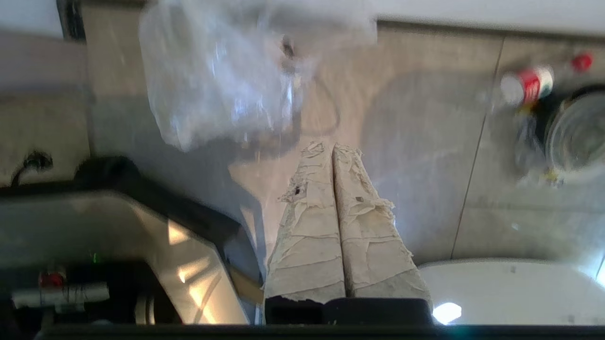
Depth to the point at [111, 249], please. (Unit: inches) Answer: Around 16.6 in.
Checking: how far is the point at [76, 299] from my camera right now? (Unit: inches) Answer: 17.3 in.
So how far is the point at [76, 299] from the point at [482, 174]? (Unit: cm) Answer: About 79.4 cm.
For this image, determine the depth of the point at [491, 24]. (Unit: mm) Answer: The depth is 590 mm.
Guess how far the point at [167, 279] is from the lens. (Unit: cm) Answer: 44.5 cm, roughly.
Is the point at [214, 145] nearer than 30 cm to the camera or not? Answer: nope
